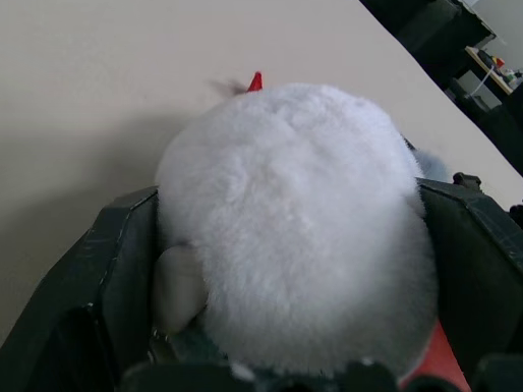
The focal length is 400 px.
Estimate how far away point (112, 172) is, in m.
0.12
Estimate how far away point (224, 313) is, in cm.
7.3
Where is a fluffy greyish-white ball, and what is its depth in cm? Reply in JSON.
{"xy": [294, 208], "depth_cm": 7.8}
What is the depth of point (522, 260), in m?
0.07
